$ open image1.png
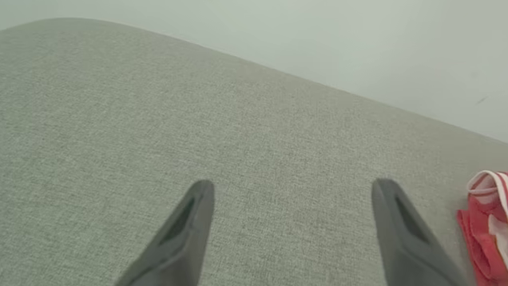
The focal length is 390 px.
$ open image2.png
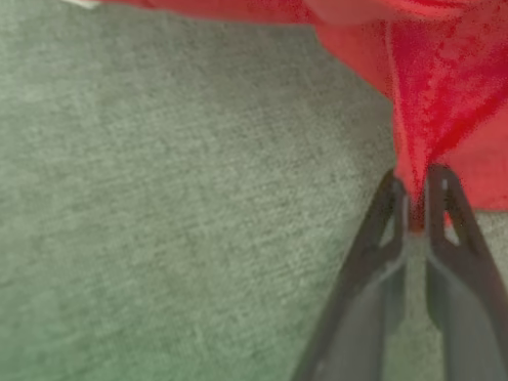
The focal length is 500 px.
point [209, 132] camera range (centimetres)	11.1
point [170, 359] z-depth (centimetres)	9.5
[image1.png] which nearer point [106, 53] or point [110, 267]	point [110, 267]
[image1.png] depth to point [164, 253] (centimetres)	8.2
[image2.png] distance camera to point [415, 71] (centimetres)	9.2
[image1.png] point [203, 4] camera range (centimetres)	61.0
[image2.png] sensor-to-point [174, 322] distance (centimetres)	9.7
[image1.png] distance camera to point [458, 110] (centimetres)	61.2
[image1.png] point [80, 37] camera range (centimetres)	42.0
